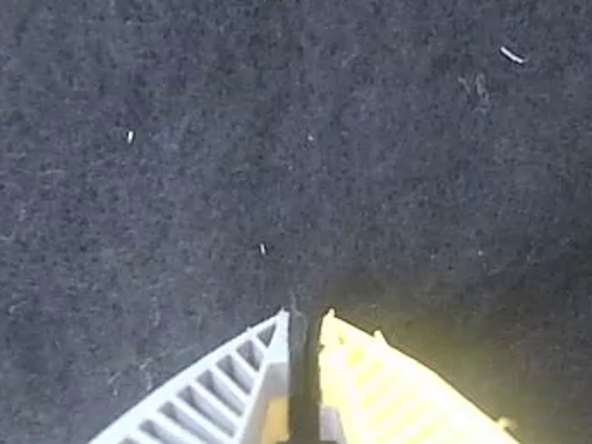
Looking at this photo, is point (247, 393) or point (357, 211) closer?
point (247, 393)

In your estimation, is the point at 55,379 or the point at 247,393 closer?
the point at 247,393

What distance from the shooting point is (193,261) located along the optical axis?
137mm

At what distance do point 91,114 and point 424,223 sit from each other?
2.40 inches

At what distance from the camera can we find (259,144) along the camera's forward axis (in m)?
0.136

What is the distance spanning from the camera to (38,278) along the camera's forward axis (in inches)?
5.53

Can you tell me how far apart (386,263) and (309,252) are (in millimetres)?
13

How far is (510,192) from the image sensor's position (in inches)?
5.12

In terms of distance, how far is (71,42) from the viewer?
0.141 meters

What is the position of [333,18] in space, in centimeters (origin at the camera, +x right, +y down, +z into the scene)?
(0.7, -3.6, 13.5)

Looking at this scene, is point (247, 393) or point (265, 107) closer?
point (247, 393)

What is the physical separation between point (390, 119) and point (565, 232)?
0.117 ft

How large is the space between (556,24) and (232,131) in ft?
0.193

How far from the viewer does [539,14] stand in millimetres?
131

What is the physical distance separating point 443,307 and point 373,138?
31mm

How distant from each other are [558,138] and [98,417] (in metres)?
0.092

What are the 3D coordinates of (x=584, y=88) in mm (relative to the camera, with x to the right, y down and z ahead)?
(49, -23, 129)

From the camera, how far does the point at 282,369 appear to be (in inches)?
4.35

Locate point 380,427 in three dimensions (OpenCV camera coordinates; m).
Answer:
(0.011, 0.026, 0.099)

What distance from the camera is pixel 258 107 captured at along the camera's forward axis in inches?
5.37

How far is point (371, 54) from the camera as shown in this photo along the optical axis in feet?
0.440
